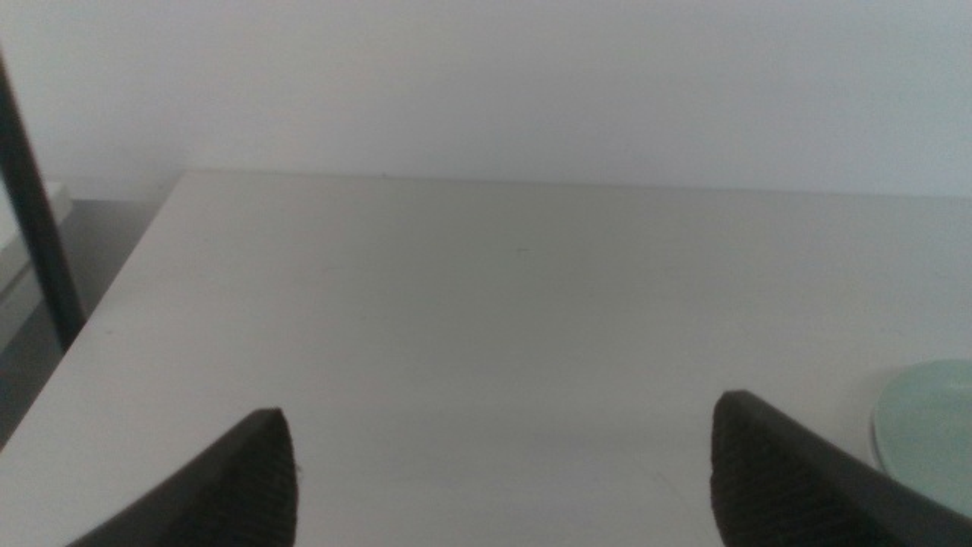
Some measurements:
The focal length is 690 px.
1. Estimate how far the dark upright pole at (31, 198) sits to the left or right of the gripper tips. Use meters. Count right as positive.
-0.270
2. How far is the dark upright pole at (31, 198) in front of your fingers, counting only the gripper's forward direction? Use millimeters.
293
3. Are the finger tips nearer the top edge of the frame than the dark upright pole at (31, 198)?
no
